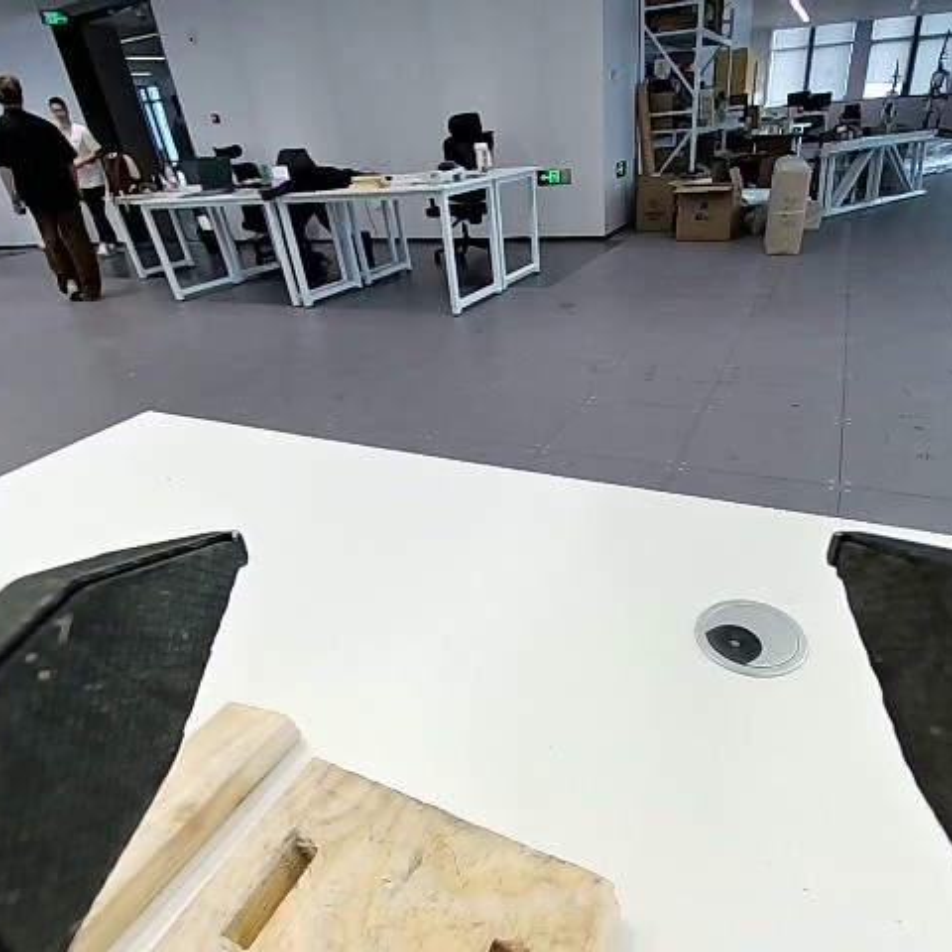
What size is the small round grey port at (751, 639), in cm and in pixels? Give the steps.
Actual size ≈ 5.6 cm
Endpoints: (697, 639), (804, 639)
Size in pixels = 804 − 697 = 107 px
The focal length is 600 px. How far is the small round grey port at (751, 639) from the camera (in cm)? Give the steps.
Distance = focal length × actual size / size in pixels = 600 × 5.6 / 107 = 31.4 cm
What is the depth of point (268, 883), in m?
0.225
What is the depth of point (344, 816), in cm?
24.5
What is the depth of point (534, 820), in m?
0.255
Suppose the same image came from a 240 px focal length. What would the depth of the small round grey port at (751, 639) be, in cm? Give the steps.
Distance = focal length × actual size / size in pixels = 240 × 5.6 / 107 = 12.6 cm
